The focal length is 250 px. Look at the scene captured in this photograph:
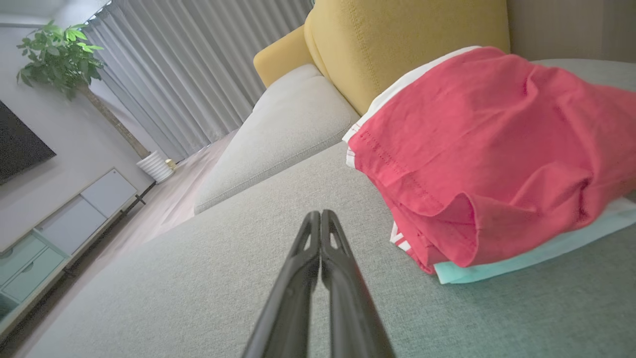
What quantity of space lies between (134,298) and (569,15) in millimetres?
796

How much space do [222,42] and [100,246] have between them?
2808 mm

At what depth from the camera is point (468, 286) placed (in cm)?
15.7

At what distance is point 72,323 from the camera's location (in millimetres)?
391

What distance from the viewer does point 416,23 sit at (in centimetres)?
44.2

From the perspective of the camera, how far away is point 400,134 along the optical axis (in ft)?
0.598

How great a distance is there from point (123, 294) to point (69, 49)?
11.690ft

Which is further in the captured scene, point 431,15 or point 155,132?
point 155,132

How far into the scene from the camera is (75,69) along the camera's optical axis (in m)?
2.514

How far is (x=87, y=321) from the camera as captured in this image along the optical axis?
36.6cm

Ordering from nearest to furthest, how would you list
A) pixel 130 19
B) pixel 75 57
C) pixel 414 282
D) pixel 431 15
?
1. pixel 414 282
2. pixel 431 15
3. pixel 75 57
4. pixel 130 19

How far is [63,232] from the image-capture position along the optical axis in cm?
186.5

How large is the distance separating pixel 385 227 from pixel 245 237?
0.596 feet

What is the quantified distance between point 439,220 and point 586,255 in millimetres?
93

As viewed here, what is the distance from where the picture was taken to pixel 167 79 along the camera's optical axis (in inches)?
131.12

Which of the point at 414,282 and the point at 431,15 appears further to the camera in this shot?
the point at 431,15

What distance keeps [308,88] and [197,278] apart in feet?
3.454

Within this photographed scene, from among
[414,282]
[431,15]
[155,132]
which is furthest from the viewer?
[155,132]

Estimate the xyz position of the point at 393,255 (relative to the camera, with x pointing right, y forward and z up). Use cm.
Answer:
(6.0, 19.6, -4.6)

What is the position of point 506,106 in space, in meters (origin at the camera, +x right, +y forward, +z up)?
(0.127, 0.162, 0.062)

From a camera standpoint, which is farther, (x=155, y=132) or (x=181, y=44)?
(x=155, y=132)

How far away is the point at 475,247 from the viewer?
12.8 centimetres

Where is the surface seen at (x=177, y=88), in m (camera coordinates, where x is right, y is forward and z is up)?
(-1.985, 3.408, 1.558)
